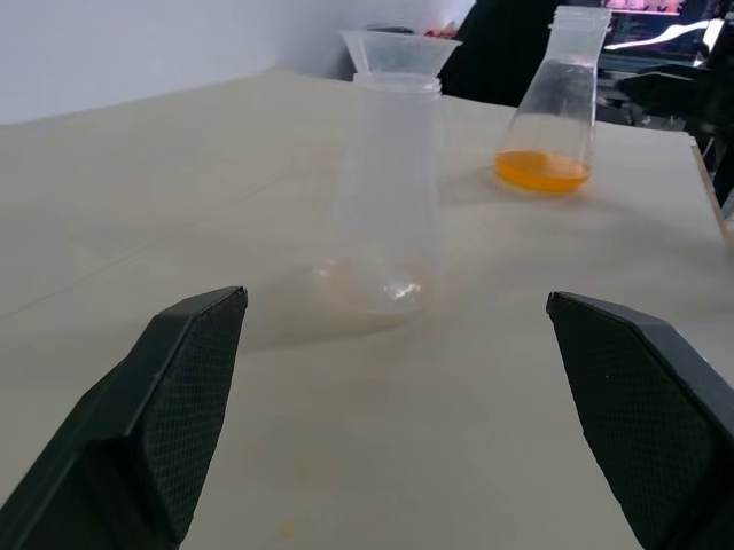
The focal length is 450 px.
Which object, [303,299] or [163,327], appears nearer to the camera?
[163,327]

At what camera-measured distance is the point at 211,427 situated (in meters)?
0.080

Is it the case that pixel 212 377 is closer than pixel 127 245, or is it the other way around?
pixel 212 377

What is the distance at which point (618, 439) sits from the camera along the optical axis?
7.5 centimetres

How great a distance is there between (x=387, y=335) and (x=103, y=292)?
17.7 centimetres

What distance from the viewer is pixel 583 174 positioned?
419 millimetres

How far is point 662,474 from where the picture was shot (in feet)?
0.213

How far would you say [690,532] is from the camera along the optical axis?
6.0 centimetres

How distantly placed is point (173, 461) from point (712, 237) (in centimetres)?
43.8

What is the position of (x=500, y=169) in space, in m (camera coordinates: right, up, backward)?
(0.132, 0.107, -0.447)

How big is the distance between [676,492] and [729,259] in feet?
1.198

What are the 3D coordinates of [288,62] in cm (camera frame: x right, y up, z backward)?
(-15.1, 41.2, -86.1)

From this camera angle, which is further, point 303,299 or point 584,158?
point 584,158

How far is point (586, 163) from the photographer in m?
0.417

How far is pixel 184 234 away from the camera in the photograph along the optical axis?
0.338 meters

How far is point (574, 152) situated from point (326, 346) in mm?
307

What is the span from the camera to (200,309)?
3.07 inches

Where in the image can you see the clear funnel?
(400, 49)
